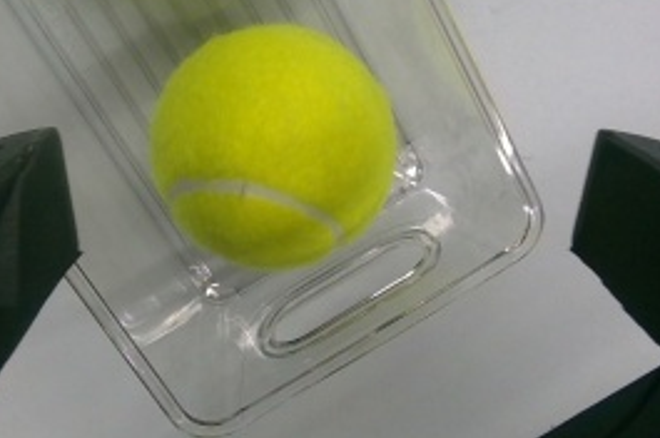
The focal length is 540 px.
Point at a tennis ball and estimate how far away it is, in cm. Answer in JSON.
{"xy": [272, 128], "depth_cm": 11.9}
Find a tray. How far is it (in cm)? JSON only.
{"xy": [36, 51], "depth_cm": 17.5}
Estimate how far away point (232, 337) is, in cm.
20.2
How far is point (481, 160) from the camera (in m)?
0.20
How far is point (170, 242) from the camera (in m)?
0.19
